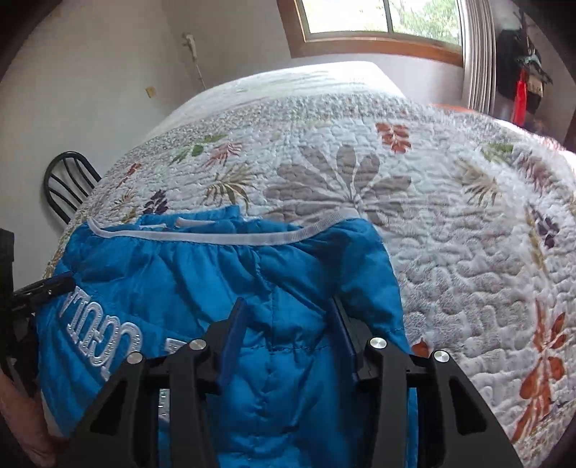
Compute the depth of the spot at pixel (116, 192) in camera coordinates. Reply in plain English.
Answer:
In camera coordinates, the spot at pixel (116, 192) has a depth of 416 mm.
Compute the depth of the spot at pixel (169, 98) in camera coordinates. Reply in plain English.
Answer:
In camera coordinates, the spot at pixel (169, 98) has a depth of 1360 mm.
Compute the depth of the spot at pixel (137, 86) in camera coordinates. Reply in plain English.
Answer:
In camera coordinates, the spot at pixel (137, 86) has a depth of 1026 mm.
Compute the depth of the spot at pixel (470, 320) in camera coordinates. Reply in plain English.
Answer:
In camera coordinates, the spot at pixel (470, 320) has a depth of 117 mm.
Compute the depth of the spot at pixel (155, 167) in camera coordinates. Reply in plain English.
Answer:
In camera coordinates, the spot at pixel (155, 167) has a depth of 415 mm.
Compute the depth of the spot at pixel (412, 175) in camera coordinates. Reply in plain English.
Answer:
In camera coordinates, the spot at pixel (412, 175) has a depth of 218 mm.
